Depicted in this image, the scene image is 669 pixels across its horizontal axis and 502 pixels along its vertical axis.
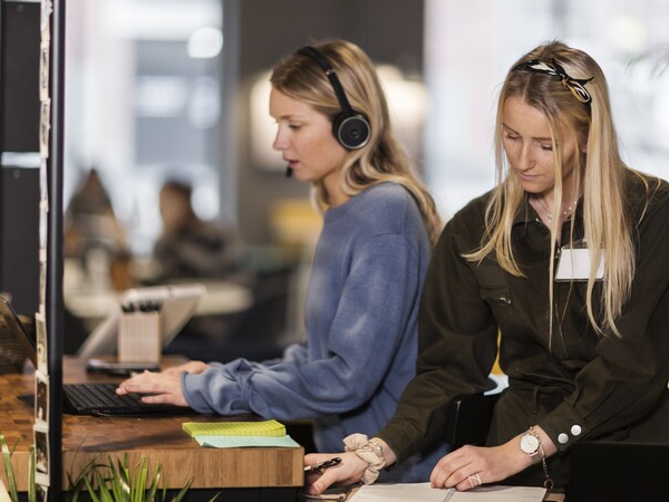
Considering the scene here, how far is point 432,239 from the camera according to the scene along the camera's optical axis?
2922 millimetres

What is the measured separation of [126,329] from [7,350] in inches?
16.0

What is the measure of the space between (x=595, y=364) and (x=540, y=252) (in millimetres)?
284

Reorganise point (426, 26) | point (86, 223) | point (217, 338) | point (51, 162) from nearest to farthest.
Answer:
1. point (51, 162)
2. point (217, 338)
3. point (86, 223)
4. point (426, 26)

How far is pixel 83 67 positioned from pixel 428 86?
3.24 meters

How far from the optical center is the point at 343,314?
269 cm

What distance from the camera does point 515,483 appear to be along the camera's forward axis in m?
2.58

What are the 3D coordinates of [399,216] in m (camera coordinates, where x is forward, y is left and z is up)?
(2.78, -0.15, 0.08)

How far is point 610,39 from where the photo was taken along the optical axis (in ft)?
40.8

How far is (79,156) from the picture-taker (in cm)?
1126

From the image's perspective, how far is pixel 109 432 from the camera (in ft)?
7.94

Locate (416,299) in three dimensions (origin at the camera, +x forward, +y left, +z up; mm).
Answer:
(2796, -184, -109)

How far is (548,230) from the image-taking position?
8.49 feet

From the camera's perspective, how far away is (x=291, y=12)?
11070 millimetres

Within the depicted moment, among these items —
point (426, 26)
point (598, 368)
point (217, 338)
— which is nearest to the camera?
point (598, 368)

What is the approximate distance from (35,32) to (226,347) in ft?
4.30

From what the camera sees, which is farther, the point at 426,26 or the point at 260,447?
the point at 426,26

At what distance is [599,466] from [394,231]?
86cm

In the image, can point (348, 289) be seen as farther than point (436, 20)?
No

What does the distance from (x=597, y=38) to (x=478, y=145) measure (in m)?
1.65

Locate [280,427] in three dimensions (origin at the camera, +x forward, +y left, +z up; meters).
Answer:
(2.45, 0.11, -0.35)

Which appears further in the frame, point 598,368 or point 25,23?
point 25,23

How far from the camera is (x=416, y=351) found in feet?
9.35
